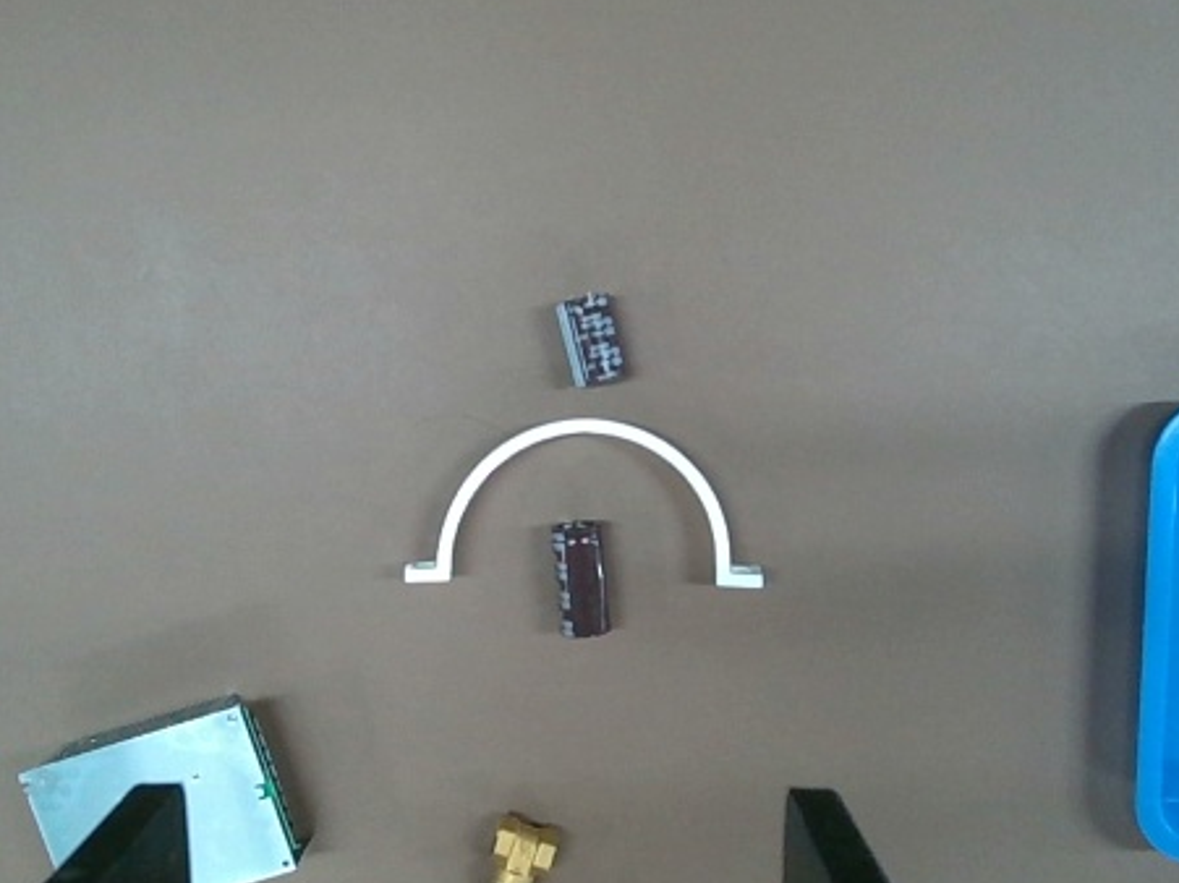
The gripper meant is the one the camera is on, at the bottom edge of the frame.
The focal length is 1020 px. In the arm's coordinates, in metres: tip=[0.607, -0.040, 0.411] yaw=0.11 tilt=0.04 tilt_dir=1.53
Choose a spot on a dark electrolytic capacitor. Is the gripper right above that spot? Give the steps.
Dark electrolytic capacitor: at (579, 542)
Spot straight below the gripper: (528, 535)
Error right in the picture ≈ 0.028 m
Error up in the picture ≈ -0.002 m
Picture right, in the arm's axes = (cos(yaw), sin(yaw)) = (cos(0.11), sin(0.11)) = (0.994, 0.110)
Picture up, in the arm's axes = (-sin(yaw), cos(yaw)) = (-0.110, 0.994)
Move = error right · picture right + error up · picture up = 0.028 · (0.994, 0.110) + (-0.002) · (-0.110, 0.994) = (0.028, 0.001) m
Goal = tip + move = (0.607, -0.040) + (0.028, 0.001) = (0.635, -0.039) m
Length of the move = √(0.028² + 0.001²) = 0.028 m
Lined up (within 0.02 m)? 0.028 ≥ 0.02, so no
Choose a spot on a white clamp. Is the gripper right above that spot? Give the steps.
White clamp: at (422, 573)
Spot straight below the gripper: (528, 535)
Error right in the picture ≈ -0.058 m
Error up in the picture ≈ -0.018 m
Picture right, in the arm's axes = (cos(yaw), sin(yaw)) = (cos(0.11), sin(0.11)) = (0.994, 0.110)
Picture up, in the arm's axes = (-sin(yaw), cos(yaw)) = (-0.110, 0.994)
Move = error right · picture right + error up · picture up = -0.058 · (0.994, 0.110) + (-0.018) · (-0.110, 0.994) = (-0.056, -0.024) m
Goal = tip + move = (0.607, -0.040) + (-0.056, -0.024) = (0.551, -0.064) m
Length of the move = √((-0.056)² + (-0.024)²) = 0.061 m
Lined up (within 0.02 m)? 0.061 ≥ 0.02, so no
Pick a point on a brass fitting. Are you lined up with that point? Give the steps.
Brass fitting: at (526, 847)
Spot straight below the gripper: (528, 535)
Error right in the picture ≈ -0.005 m
Error up in the picture ≈ -0.178 m
Picture right, in the arm's axes = (cos(yaw), sin(yaw)) = (cos(0.11), sin(0.11)) = (0.994, 0.110)
Picture up, in the arm's axes = (-sin(yaw), cos(yaw)) = (-0.110, 0.994)
Move = error right · picture right + error up · picture up = -0.005 · (0.994, 0.110) + (-0.178) · (-0.110, 0.994) = (0.015, -0.177) m
Goal = tip + move = (0.607, -0.040) + (0.015, -0.177) = (0.622, -0.217) m
Length of the move = √(0.015² + (-0.177)²) = 0.178 m
Lined up (within 0.02 m)? 0.178 ≥ 0.02, so no
